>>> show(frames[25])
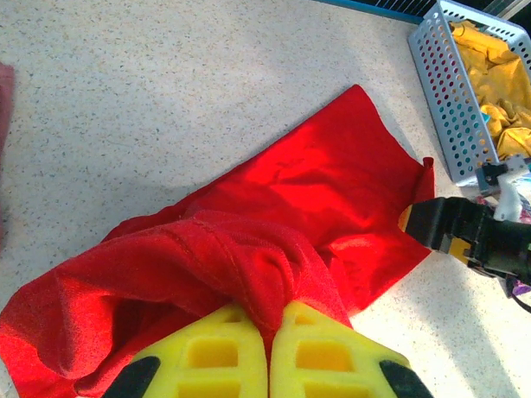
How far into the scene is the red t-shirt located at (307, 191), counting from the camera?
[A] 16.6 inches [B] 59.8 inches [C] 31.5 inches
A

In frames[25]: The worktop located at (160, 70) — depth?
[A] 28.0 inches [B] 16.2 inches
B

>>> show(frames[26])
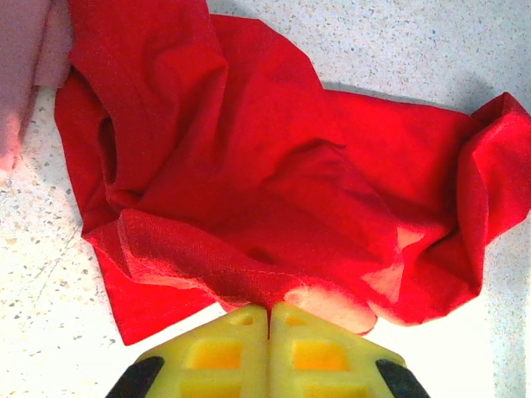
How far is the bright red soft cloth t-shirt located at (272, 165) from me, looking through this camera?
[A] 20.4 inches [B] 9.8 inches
B

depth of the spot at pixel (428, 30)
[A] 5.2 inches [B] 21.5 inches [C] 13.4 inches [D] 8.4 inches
C

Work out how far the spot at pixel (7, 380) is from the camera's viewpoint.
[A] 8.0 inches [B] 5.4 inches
A

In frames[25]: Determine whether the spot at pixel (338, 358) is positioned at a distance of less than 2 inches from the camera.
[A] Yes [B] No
B

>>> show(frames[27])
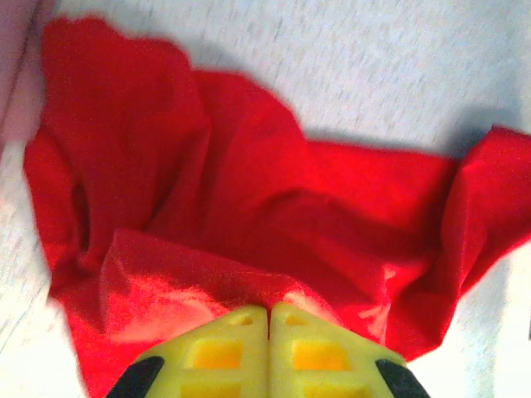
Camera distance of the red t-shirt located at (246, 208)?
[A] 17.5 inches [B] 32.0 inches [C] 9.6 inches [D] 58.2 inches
C

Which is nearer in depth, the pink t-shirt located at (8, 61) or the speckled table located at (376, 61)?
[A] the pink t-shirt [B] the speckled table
A

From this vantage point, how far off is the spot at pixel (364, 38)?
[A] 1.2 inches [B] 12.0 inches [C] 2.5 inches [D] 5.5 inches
B

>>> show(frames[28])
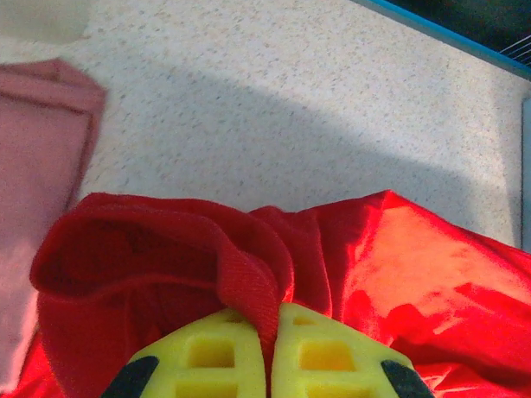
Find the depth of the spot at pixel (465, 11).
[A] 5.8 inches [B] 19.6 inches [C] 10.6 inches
B

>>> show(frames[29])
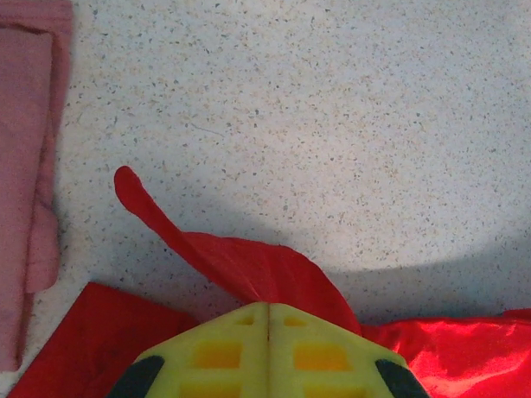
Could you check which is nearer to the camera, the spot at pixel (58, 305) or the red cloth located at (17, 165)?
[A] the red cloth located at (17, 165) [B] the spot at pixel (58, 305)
A

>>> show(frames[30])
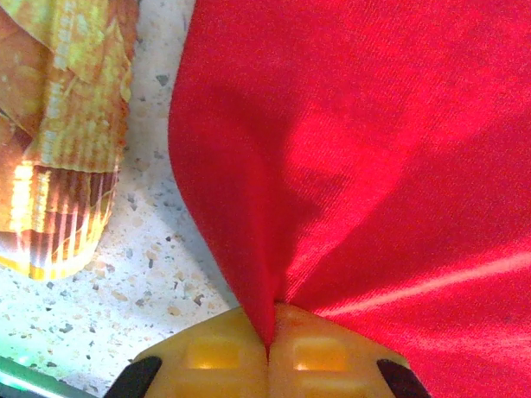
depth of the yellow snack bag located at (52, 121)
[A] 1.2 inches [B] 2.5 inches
B

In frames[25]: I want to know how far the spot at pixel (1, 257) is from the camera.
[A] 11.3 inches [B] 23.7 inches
A

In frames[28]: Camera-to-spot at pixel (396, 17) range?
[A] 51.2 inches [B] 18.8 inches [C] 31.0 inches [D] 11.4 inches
B

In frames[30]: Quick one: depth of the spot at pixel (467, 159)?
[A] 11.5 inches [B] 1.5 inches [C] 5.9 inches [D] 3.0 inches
D

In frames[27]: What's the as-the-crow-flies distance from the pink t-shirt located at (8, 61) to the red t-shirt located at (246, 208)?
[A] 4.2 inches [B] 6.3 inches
B

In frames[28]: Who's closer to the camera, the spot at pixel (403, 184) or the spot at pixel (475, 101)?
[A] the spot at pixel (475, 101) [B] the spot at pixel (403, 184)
B

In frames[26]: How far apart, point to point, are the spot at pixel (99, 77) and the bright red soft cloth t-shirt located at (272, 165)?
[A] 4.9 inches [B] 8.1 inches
A

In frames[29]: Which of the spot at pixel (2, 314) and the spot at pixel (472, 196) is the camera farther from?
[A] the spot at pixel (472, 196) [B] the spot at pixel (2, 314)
A

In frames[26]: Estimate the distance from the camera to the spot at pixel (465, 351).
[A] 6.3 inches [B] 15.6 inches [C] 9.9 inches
B

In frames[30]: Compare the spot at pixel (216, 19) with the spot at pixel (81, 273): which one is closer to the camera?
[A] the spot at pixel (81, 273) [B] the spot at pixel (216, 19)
B

